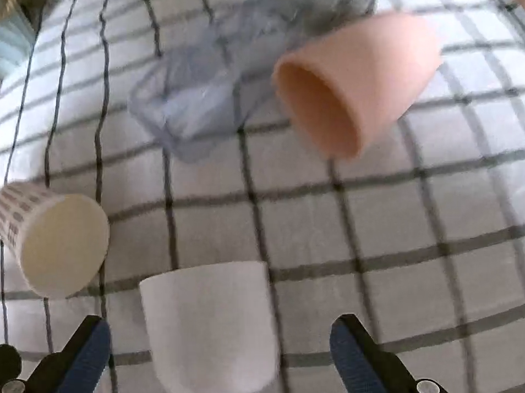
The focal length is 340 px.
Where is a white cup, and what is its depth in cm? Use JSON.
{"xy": [209, 332], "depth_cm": 14.6}
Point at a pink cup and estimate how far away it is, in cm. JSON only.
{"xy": [353, 82], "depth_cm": 15.0}
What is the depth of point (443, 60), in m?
0.206
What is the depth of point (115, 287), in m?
0.232
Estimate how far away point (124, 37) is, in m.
0.309
